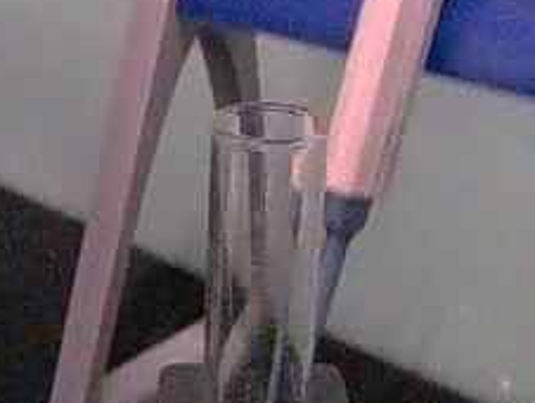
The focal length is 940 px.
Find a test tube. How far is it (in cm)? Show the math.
Location: (263, 288)
Opposite edges: (205, 339), (314, 344)
Span in pixels = √((314 - 205)² + (344 - 339)²) = 109 px
Actual span ≈ 1.6 cm
Distance = focal length × actual span / span in pixels = 940 × 1.6 / 109 = 13.8 cm
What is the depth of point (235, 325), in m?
0.133
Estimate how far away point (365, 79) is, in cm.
31.9
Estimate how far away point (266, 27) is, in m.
0.382
